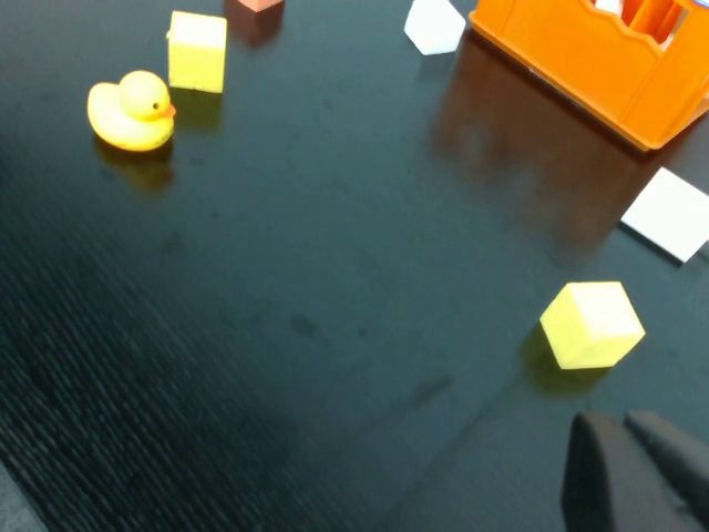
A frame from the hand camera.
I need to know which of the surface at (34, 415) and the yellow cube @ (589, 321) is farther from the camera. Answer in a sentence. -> The yellow cube @ (589, 321) is more distant.
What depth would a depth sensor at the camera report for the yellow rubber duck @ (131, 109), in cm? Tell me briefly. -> Estimated at 39.3cm.
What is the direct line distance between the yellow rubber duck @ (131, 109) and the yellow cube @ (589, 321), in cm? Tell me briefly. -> Around 28.5cm.
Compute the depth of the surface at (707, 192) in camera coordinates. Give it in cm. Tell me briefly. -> 51.6cm or so.
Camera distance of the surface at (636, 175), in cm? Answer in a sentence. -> It's about 50.9cm away.
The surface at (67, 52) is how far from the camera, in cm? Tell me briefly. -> Roughly 45.0cm.
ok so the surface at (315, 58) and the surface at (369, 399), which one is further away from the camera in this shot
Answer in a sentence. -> The surface at (315, 58) is further.
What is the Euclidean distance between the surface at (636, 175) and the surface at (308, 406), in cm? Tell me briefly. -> 32.5cm or so.
